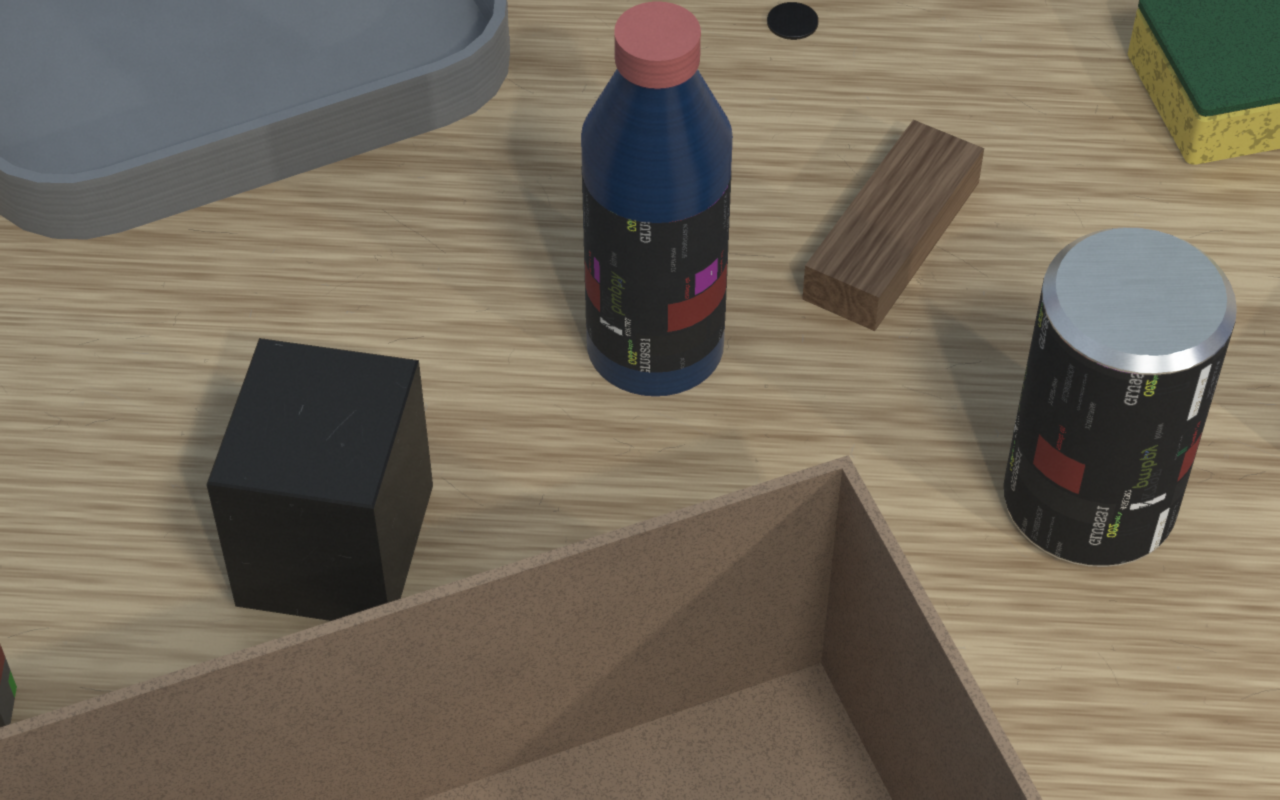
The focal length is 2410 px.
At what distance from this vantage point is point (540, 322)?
973 millimetres

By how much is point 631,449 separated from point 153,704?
0.259 metres

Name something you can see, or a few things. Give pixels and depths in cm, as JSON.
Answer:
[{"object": "block", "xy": [892, 225], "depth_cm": 97.8}, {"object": "can", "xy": [1116, 394], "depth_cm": 81.6}]

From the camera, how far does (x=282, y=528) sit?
2.758 ft

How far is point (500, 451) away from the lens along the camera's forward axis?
0.932 meters

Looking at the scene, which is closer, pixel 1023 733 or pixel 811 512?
pixel 811 512

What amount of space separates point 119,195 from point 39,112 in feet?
0.272

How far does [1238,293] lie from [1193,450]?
0.145 meters

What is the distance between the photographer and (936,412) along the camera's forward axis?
0.944 m

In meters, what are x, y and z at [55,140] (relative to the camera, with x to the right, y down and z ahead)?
(-0.251, -0.111, 1.033)

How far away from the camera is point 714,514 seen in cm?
76.9

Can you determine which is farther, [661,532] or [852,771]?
[852,771]

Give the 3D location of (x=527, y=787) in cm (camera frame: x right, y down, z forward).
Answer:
(-3.9, 13.5, 83.7)

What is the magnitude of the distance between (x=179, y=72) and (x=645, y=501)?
1.012ft

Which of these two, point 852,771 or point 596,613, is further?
point 852,771

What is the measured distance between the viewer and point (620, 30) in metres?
0.835

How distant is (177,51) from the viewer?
3.502ft

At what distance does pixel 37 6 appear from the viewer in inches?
42.74
